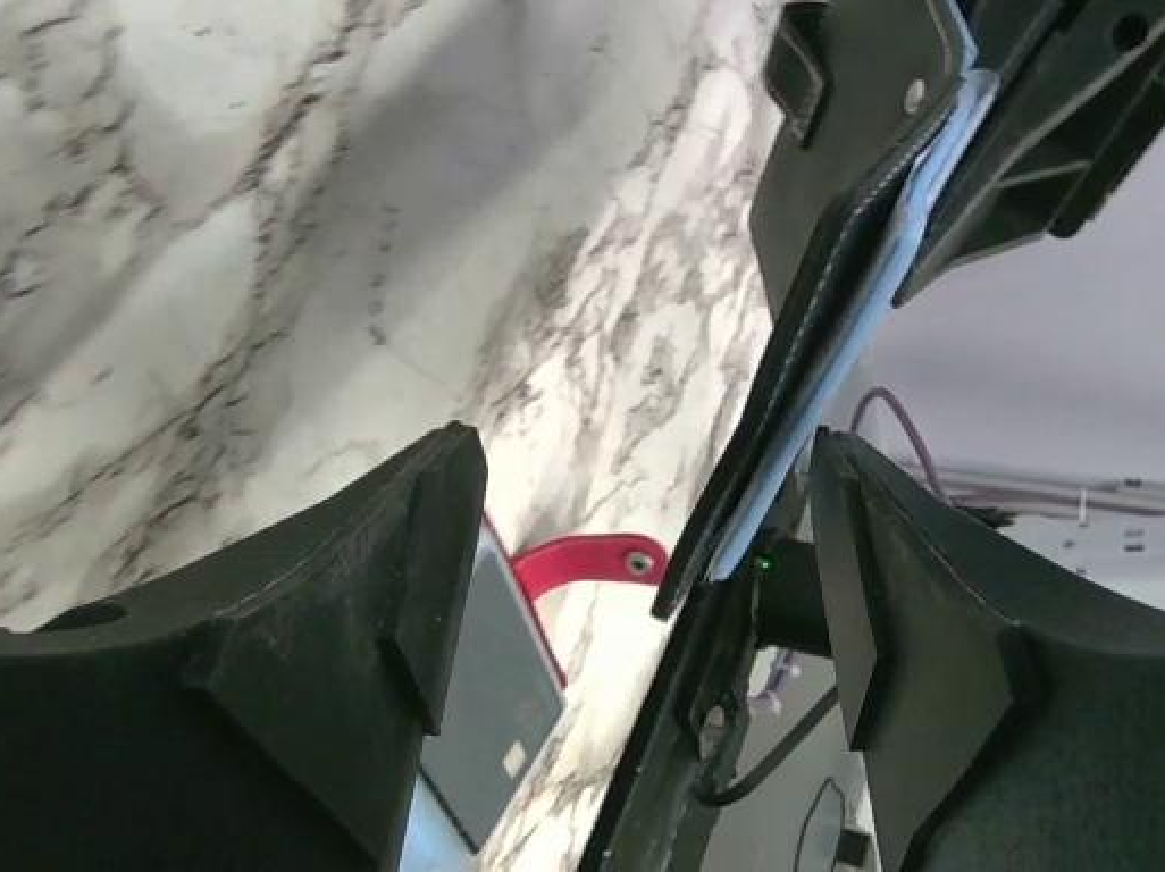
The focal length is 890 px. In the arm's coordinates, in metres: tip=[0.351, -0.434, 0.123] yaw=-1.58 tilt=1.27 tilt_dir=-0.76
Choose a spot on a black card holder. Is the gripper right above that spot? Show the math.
Black card holder: at (866, 66)
Spot straight below the gripper: (218, 406)
Error right in the picture ≈ 0.076 m
Error up in the picture ≈ 0.076 m
Picture right, in the arm's axes = (cos(yaw), sin(yaw)) = (cos(-1.58), sin(-1.58)) = (-0.009, -1.000)
Picture up, in the arm's axes = (-sin(yaw), cos(yaw)) = (1.000, -0.009)
Move = error right × picture right + error up × picture up = 0.076 × (-0.009, -1.000) + 0.076 × (1.000, -0.009) = (0.075, -0.077) m
Target = tip + move = (0.351, -0.434) + (0.075, -0.077) = (0.426, -0.511) m
Length of the move = √(0.075² + (-0.077)²) = 0.107 m
Lined up (within 0.02 m)? 0.107 ≥ 0.02, so no
